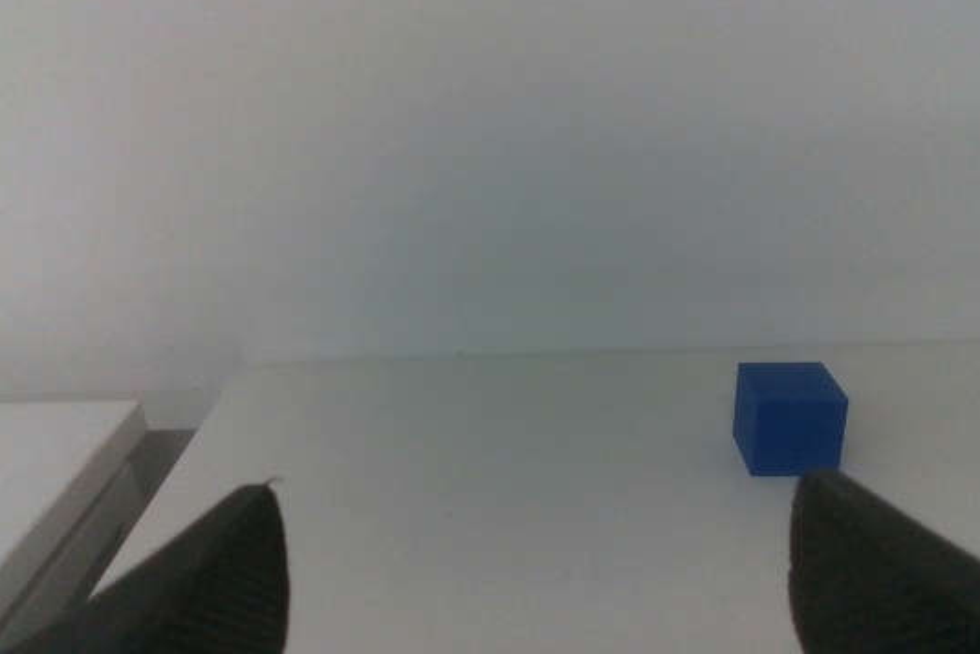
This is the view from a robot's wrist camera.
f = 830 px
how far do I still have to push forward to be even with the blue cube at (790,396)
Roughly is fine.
approximately 318 millimeters

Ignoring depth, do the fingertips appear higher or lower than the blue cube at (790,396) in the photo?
lower

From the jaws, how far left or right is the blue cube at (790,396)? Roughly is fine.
right: 152 millimeters

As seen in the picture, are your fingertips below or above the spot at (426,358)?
below

